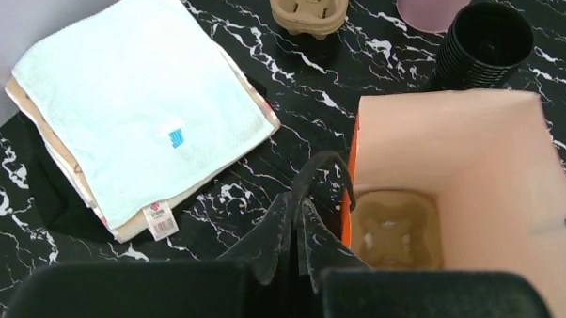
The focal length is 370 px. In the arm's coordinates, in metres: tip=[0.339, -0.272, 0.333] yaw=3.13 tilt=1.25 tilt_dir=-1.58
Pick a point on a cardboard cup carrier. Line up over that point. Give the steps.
Cardboard cup carrier: at (395, 230)
Going straight down, the gripper lands at: (298, 272)
Offset right in the picture ≈ 0.108 m
Offset up in the picture ≈ 0.042 m
Picture right, in the arm's axes = (cos(yaw), sin(yaw)) = (cos(3.13), sin(3.13)) = (-1.000, 0.012)
Picture up, in the arm's axes = (-sin(yaw), cos(yaw)) = (-0.012, -1.000)
Move = offset right × picture right + offset up × picture up = 0.108 × (-1.000, 0.012) + 0.042 × (-0.012, -1.000) = (-0.109, -0.041) m
New position = tip + move = (0.339, -0.272) + (-0.109, -0.041) = (0.230, -0.313) m
Length of the move = √((-0.109)² + (-0.041)²) = 0.116 m
Lined up before moving (within 0.02 m)? 0.116 ≥ 0.02, so no
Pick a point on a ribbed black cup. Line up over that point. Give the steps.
Ribbed black cup: at (481, 46)
Going straight down, the gripper lands at: (298, 272)
Offset right in the picture ≈ 0.224 m
Offset up in the picture ≈ 0.263 m
Picture right, in the arm's axes = (cos(yaw), sin(yaw)) = (cos(3.13), sin(3.13)) = (-1.000, 0.012)
Picture up, in the arm's axes = (-sin(yaw), cos(yaw)) = (-0.012, -1.000)
Move = offset right × picture right + offset up × picture up = 0.224 × (-1.000, 0.012) + 0.263 × (-0.012, -1.000) = (-0.227, -0.260) m
New position = tip + move = (0.339, -0.272) + (-0.227, -0.260) = (0.112, -0.532) m
Length of the move = √((-0.227)² + (-0.260)²) = 0.345 m
Lined up before moving (within 0.02 m)? 0.345 ≥ 0.02, so no
